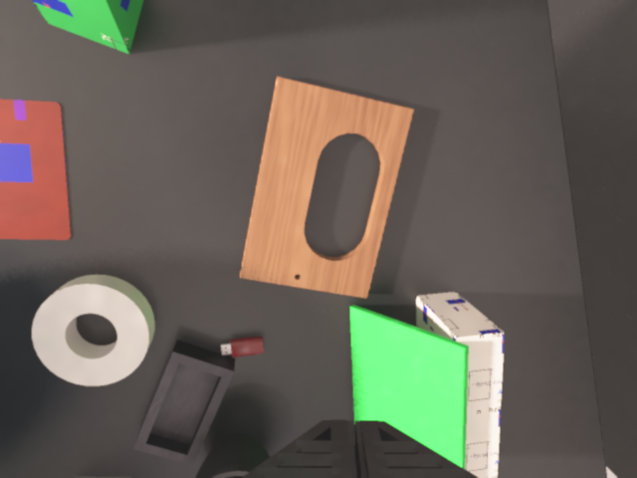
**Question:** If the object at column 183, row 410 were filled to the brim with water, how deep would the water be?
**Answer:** About 12mm

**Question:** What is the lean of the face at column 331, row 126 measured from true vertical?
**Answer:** About 90°

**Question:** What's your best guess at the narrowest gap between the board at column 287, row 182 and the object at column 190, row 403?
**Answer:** About 61mm

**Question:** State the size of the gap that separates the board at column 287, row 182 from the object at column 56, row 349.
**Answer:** About 65mm

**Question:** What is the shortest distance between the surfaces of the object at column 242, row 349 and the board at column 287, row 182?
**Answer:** About 43mm

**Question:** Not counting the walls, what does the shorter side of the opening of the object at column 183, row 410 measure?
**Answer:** About 30mm

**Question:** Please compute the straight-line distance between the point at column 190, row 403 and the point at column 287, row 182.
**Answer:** About 174mm

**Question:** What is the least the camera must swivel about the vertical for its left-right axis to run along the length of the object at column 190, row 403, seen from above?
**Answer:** About 66°

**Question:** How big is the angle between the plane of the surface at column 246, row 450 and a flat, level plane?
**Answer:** About 79°

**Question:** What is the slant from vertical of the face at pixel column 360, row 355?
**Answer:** About 34°

